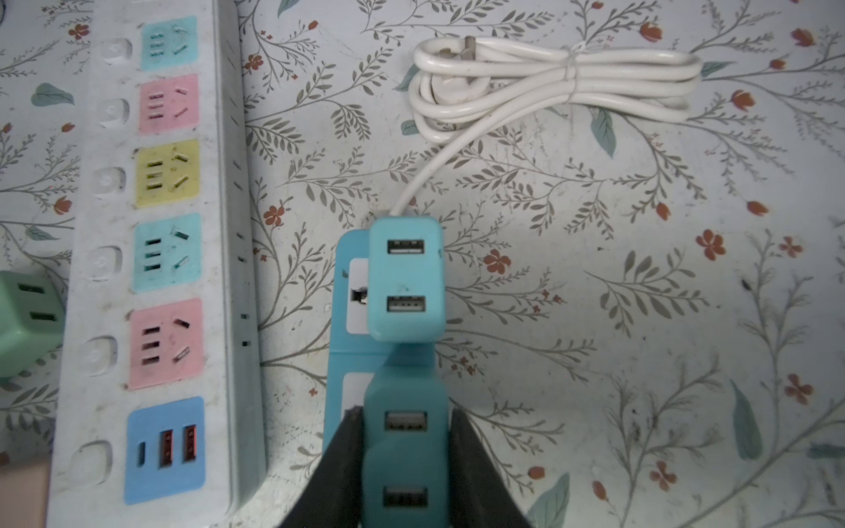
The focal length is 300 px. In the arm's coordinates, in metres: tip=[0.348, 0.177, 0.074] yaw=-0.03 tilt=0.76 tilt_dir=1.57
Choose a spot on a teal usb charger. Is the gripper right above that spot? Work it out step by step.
Teal usb charger: pixel (406, 456)
Spot straight below the gripper: (403, 426)
Gap right in the image: about 0.001 m
Gap up in the image: about -0.005 m
Image right, in the arm's axes = (cos(yaw), sin(yaw)) = (cos(-0.03), sin(-0.03)) = (1.000, -0.030)
Image up, in the arm's axes = (-sin(yaw), cos(yaw)) = (0.030, 1.000)
Move = gap right * image right + gap up * image up = 0.001 * (1.000, -0.030) + (-0.005) * (0.030, 1.000) = (0.001, -0.005) m
Goal = tip + move = (0.348, 0.177) + (0.001, -0.005) = (0.349, 0.172) m
Length of the move = sqrt(0.001^2 + (-0.005)^2) = 0.005 m
Lined up (within 0.02 m)? 0.005 < 0.02, so yes
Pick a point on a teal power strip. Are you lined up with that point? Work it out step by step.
Teal power strip: pixel (352, 244)
Spot straight below the gripper: (403, 426)
Gap right in the image: about -0.026 m
Gap up in the image: about 0.069 m
Image right, in the arm's axes = (cos(yaw), sin(yaw)) = (cos(-0.03), sin(-0.03)) = (1.000, -0.030)
Image up, in the arm's axes = (-sin(yaw), cos(yaw)) = (0.030, 1.000)
Move = gap right * image right + gap up * image up = -0.026 * (1.000, -0.030) + 0.069 * (0.030, 1.000) = (-0.024, 0.070) m
Goal = tip + move = (0.348, 0.177) + (-0.024, 0.070) = (0.324, 0.247) m
Length of the move = sqrt((-0.024)^2 + 0.070^2) = 0.074 m
Lined up (within 0.02 m)? 0.074 >= 0.02, so no
